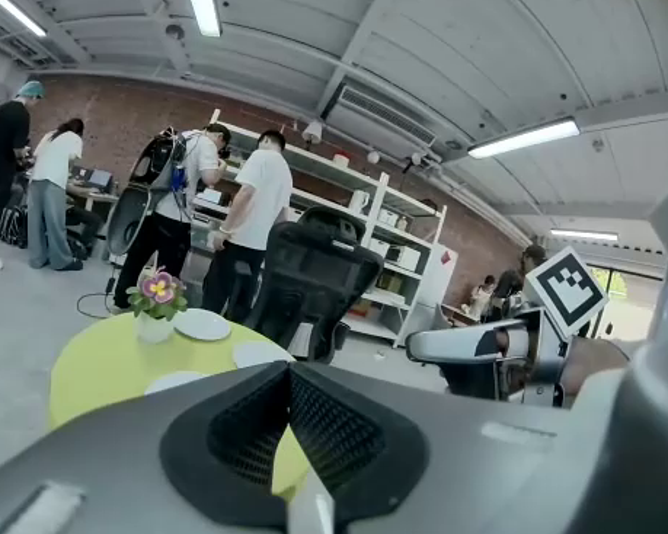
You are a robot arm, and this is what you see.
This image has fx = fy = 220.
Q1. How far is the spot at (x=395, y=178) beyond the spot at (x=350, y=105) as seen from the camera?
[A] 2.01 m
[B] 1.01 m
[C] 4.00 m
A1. B

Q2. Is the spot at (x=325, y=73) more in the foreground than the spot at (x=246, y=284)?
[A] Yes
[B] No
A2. B

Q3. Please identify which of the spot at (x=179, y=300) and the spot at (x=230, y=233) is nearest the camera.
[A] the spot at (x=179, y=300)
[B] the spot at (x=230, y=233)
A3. A

